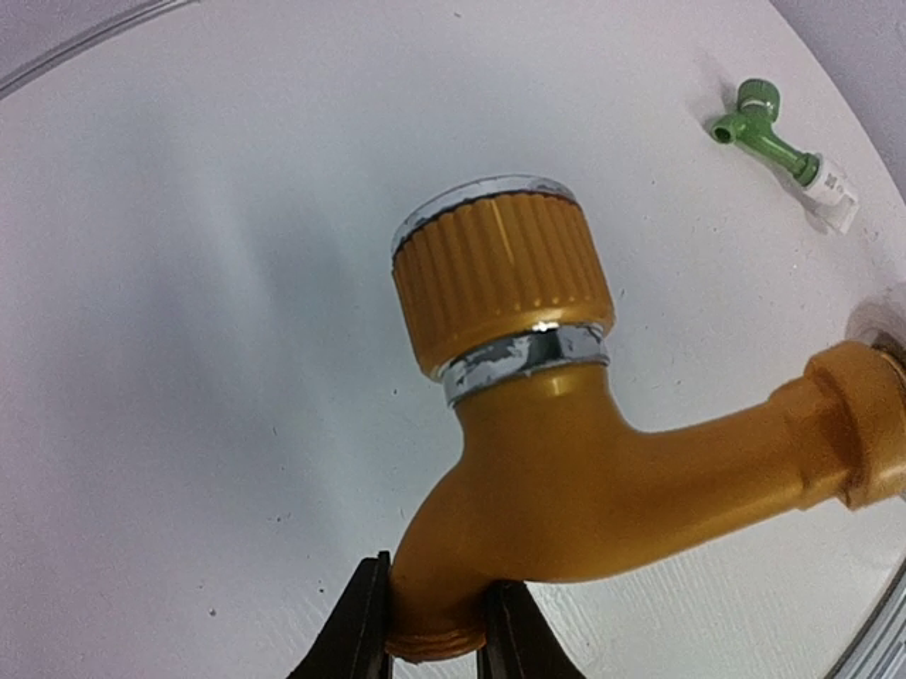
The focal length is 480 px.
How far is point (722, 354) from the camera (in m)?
0.273
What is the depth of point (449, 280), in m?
0.076
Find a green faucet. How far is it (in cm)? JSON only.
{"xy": [746, 126], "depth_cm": 30.1}
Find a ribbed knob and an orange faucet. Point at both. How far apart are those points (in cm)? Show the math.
Ribbed knob: at (496, 260), depth ≈ 7.5 cm
Orange faucet: at (558, 494), depth ≈ 6.8 cm
Difference across the image ≈ 3.7 cm
Depth difference = 7.5 − 6.8 = 0.7 cm
Straight-line distance = √(difference across the image² + depth difference²) = √(3.7² + 0.7²) = 3.8 cm
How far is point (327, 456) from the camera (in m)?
0.218
